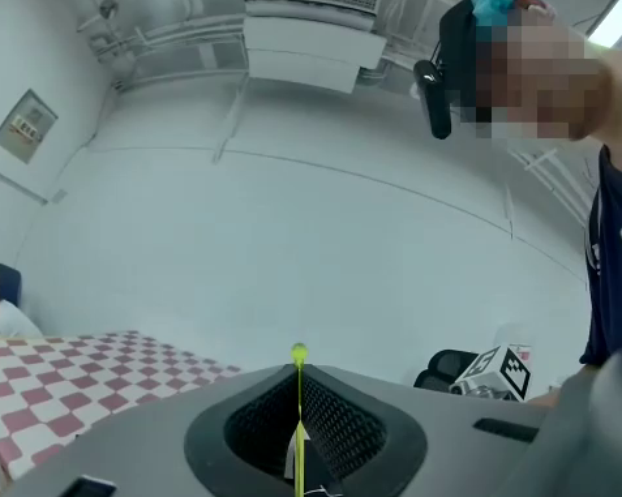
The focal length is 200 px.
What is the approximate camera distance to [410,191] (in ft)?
4.528

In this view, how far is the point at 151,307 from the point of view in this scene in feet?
3.211

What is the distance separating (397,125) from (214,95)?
1.705 metres

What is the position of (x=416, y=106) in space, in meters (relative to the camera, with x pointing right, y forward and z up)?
(1.112, 1.726, 1.502)

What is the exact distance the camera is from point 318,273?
3.745 feet

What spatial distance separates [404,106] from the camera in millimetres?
1697

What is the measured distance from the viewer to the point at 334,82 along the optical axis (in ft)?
4.452

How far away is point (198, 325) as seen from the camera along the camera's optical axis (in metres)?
0.986

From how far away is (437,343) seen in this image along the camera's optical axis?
3.561 feet

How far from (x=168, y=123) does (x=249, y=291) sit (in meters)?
1.713

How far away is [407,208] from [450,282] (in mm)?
602

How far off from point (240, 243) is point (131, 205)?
0.975m

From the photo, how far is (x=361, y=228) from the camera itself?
1250mm

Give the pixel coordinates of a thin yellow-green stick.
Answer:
(299, 446)

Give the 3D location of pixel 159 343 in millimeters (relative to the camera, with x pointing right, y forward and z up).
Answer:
(-884, 889, -548)

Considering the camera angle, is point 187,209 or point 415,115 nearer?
point 187,209

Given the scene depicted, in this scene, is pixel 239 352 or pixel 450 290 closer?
pixel 239 352

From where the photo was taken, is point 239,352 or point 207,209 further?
point 207,209
